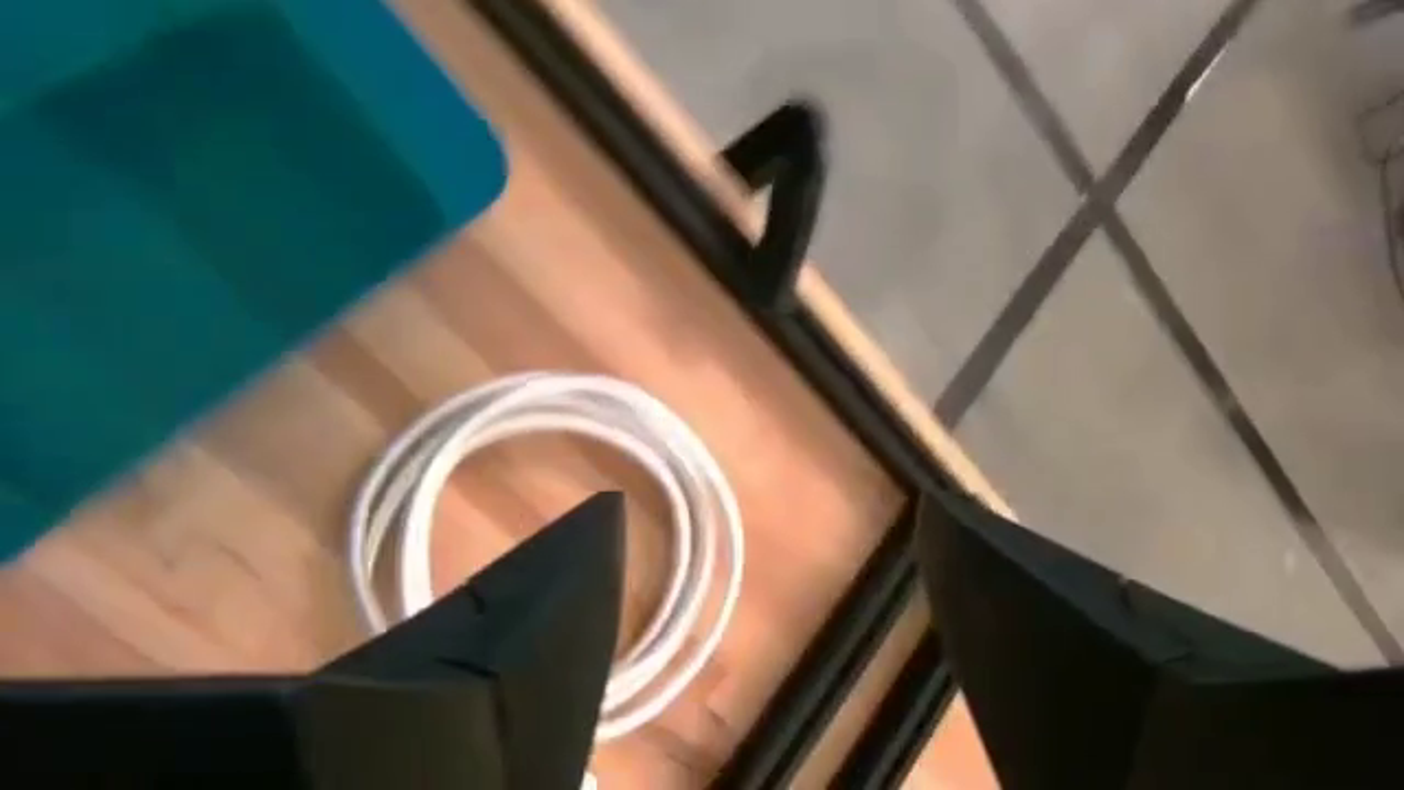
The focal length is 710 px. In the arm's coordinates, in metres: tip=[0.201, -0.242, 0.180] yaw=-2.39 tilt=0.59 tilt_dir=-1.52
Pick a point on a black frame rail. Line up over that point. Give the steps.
Black frame rail: pixel (834, 376)
Going straight down, the gripper lands at: (549, 475)
Offset right in the picture ≈ 0.130 m
Offset up in the picture ≈ 0.045 m
Picture right, in the arm's axes = (cos(yaw), sin(yaw)) = (cos(-2.39), sin(-2.39)) = (-0.731, -0.683)
Picture up, in the arm's axes = (-sin(yaw), cos(yaw)) = (0.683, -0.731)
Move = offset right * picture right + offset up * picture up = 0.130 * (-0.731, -0.683) + 0.045 * (0.683, -0.731) = (-0.064, -0.122) m
New position = tip + move = (0.201, -0.242) + (-0.064, -0.122) = (0.137, -0.364) m
Distance to move = sqrt((-0.064)^2 + (-0.122)^2) = 0.138 m
Lined up to begin with (within 0.02 m)? 0.138 >= 0.02, so no
